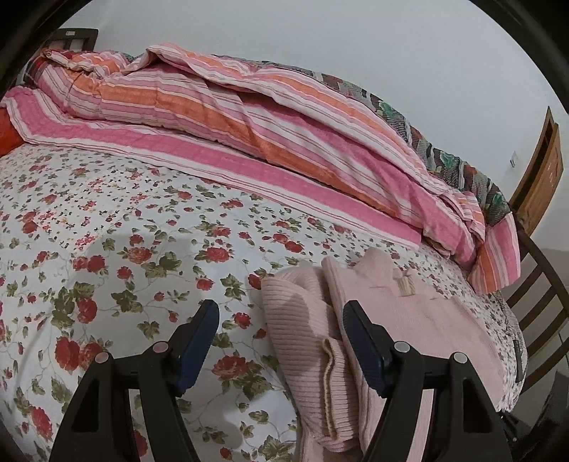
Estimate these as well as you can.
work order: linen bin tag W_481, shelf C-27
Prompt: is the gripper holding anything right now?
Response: it doesn't look like it's gripping anything; its black fingers are open in front of the pink knit garment.

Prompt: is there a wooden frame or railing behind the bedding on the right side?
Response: yes, a dark wooden one

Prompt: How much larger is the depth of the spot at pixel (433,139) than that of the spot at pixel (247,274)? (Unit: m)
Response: approx. 0.338 meters

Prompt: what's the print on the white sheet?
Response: red roses with green leaves

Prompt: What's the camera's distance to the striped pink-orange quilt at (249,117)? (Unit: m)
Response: approx. 0.328 meters

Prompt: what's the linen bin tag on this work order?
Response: W_481

